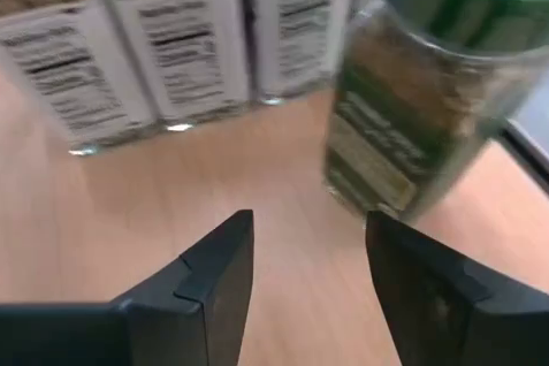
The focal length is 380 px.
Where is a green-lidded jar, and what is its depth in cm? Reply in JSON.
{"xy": [452, 46], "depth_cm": 7.7}
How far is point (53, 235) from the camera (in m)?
0.20
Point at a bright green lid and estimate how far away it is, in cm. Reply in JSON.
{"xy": [486, 2], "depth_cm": 6.7}
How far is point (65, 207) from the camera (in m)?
0.16
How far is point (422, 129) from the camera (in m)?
0.09
